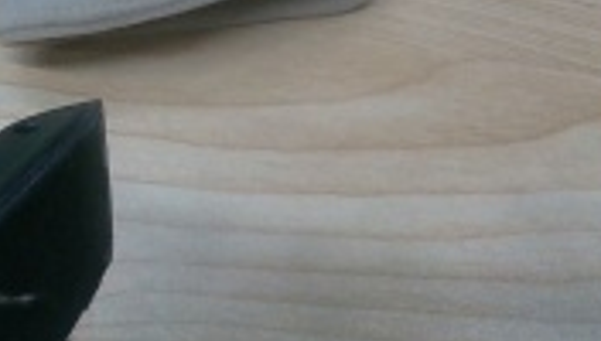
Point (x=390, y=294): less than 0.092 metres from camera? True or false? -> false
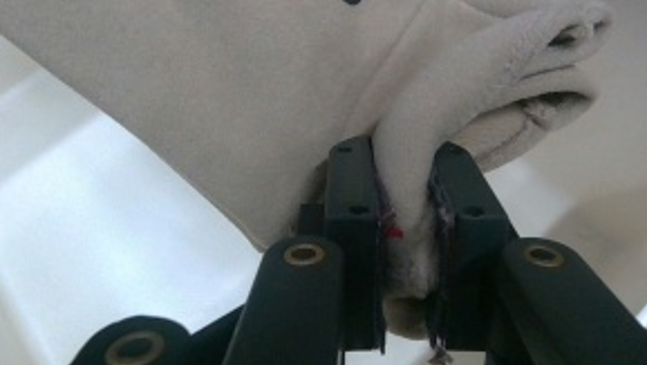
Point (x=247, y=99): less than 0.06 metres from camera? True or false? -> false
